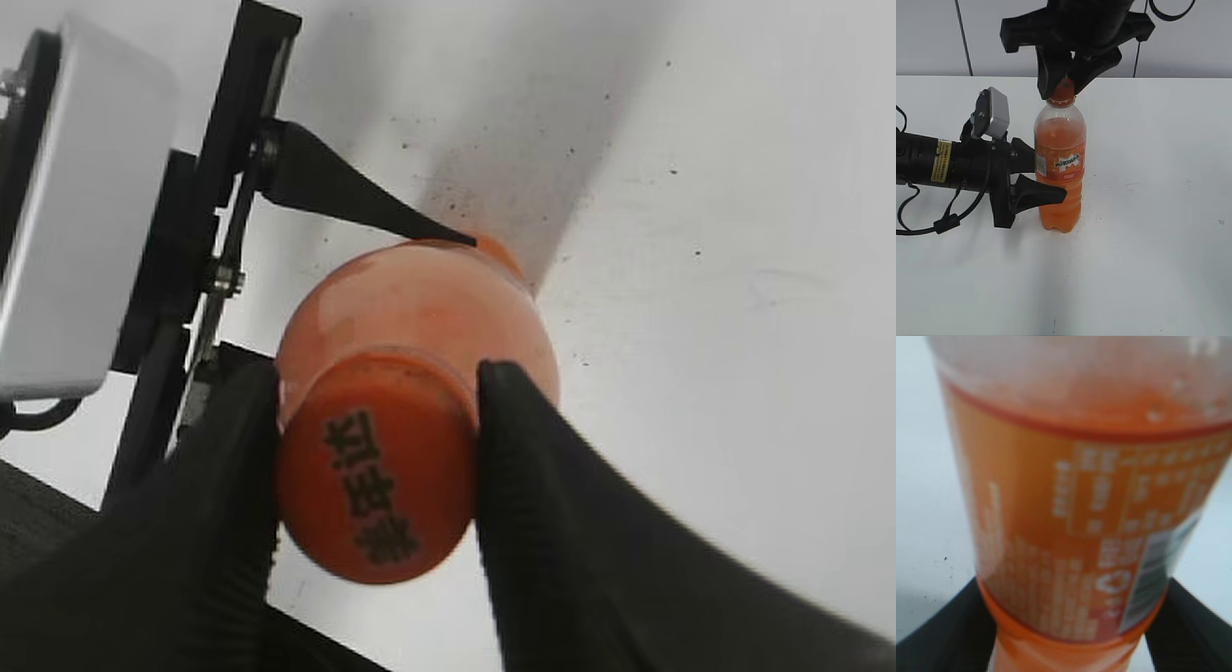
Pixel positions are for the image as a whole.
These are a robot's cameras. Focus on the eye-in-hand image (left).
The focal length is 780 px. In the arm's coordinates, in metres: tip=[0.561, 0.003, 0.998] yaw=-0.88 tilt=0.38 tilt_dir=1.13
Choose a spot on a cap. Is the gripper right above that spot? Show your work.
Cap: at (371, 481)
Spot straight below the gripper: (380, 424)
Error right in the image: about 0.001 m
Error up in the image: about -0.003 m
Image right, in the arm's axes = (cos(yaw), sin(yaw)) = (cos(-0.88), sin(-0.88)) = (0.637, -0.771)
Image up, in the arm's axes = (-sin(yaw), cos(yaw)) = (0.771, 0.637)
Move = error right * image right + error up * image up = 0.001 * (0.637, -0.771) + (-0.003) * (0.771, 0.637) = (-0.002, -0.003) m
Target = tip + move = (0.561, 0.003) + (-0.002, -0.003) = (0.559, 0.000) m
Length of the move = sqrt((-0.002)^2 + (-0.003)^2) = 0.004 m
Lined up (within 0.02 m)? 0.004 < 0.02, so yes
